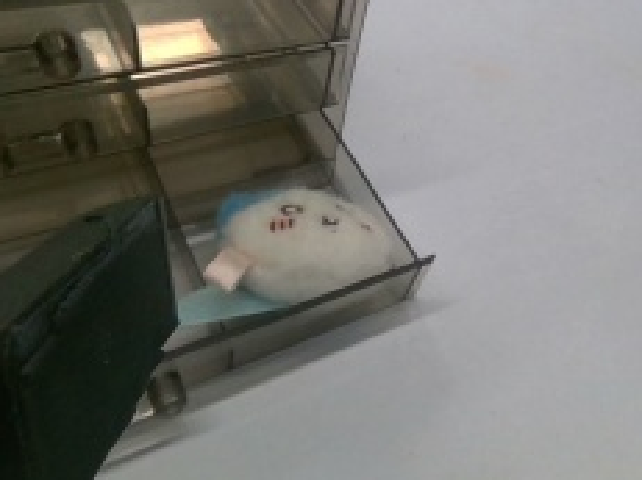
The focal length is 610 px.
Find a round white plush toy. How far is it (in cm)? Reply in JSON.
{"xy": [304, 242], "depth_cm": 20.4}
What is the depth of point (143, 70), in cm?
19.6
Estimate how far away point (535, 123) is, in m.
0.346
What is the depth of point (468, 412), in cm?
22.0
